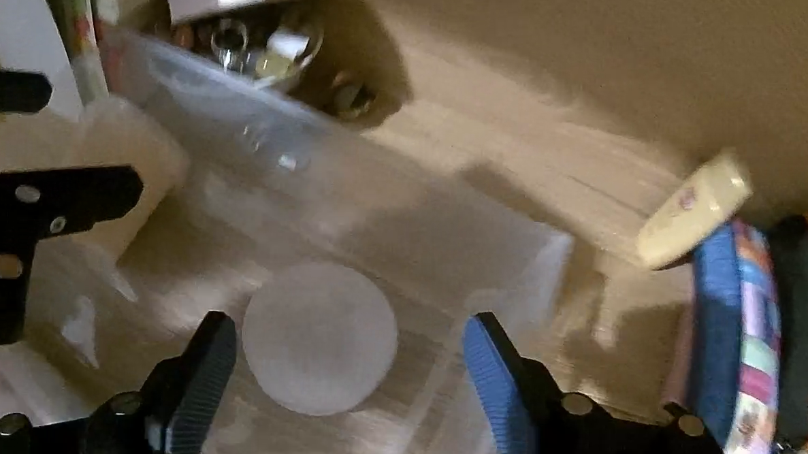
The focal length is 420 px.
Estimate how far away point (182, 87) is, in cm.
20.5
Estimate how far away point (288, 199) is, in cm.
23.7
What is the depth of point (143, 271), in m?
0.203
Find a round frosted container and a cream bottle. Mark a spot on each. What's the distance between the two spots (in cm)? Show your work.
Round frosted container: pixel (321, 339), depth ≈ 16.7 cm
Cream bottle: pixel (696, 214), depth ≈ 19.6 cm
Difference across the image ≈ 23.4 cm
Depth difference = 19.6 - 16.7 = 2.9 cm
Distance = √(difference across the image² + depth difference²) = √(23.4² + 2.9²) = 23.6 cm
